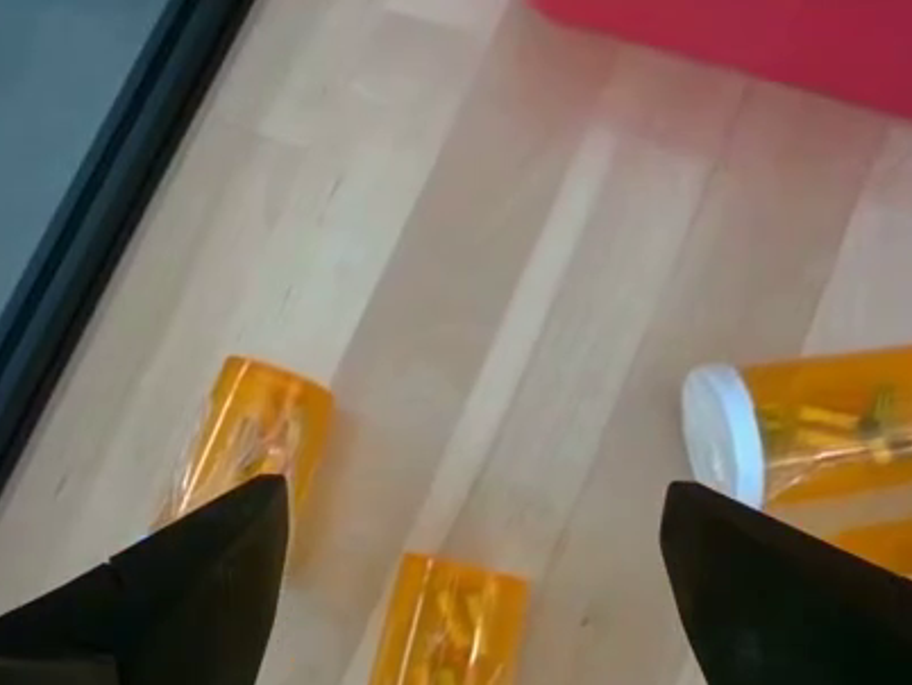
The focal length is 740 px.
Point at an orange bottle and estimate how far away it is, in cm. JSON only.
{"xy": [854, 423], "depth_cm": 20.2}
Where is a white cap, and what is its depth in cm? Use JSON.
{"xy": [718, 413], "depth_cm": 20.4}
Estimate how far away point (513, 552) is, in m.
0.242
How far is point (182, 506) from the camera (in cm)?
22.0
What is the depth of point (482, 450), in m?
0.251
